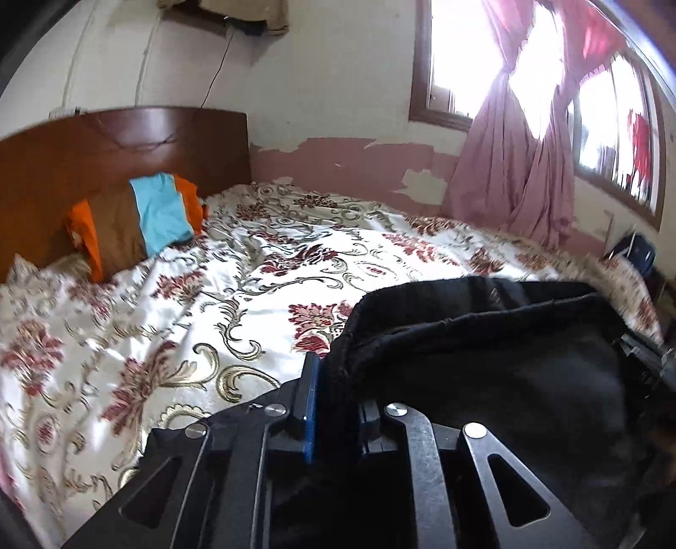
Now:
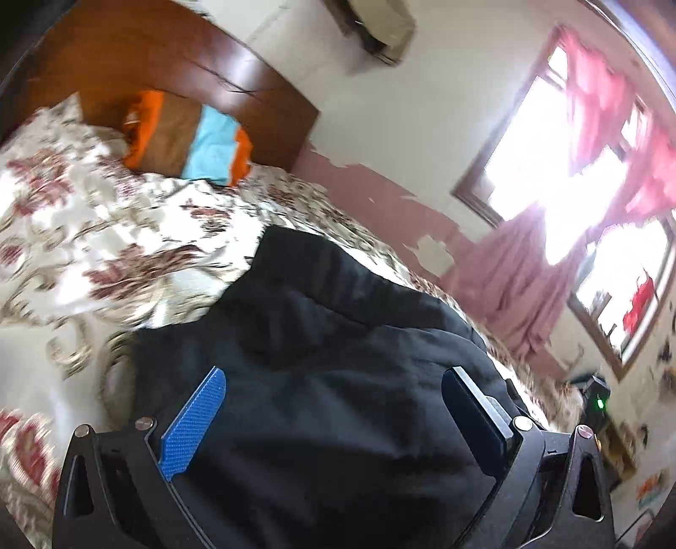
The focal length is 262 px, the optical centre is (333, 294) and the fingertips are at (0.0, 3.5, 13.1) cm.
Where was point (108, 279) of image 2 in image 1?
[120, 408]
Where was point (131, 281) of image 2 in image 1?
[136, 403]
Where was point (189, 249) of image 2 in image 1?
[164, 349]
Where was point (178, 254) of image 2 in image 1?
[157, 358]
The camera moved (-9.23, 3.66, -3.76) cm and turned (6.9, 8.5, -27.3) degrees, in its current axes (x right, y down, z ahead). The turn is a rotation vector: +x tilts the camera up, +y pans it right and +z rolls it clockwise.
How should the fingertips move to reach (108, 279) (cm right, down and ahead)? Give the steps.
In image 1: (120, 408)
Lens distortion: too large to triangulate
Depth by eye ≈ 20.0 cm
Right of the camera ≈ -23.8 cm
Down from the camera ≈ -1.6 cm
From the fingertips = (right, down, depth) - fingertips = (-23.8, -1.6, 20.0) - (0.0, 3.5, 13.1) = (-23.8, -5.1, 6.9) cm
Between the fingers? no
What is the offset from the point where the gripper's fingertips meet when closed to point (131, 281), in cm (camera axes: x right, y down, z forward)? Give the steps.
In image 1: (136, 403)
Lens distortion: too large to triangulate
Depth by eye ≈ 21.3 cm
Right of the camera ≈ -21.1 cm
Down from the camera ≈ -1.3 cm
From the fingertips = (right, down, depth) - fingertips = (-21.1, -1.3, 21.3) - (0.0, 3.5, 13.1) = (-21.1, -4.8, 8.2) cm
Between the fingers? no
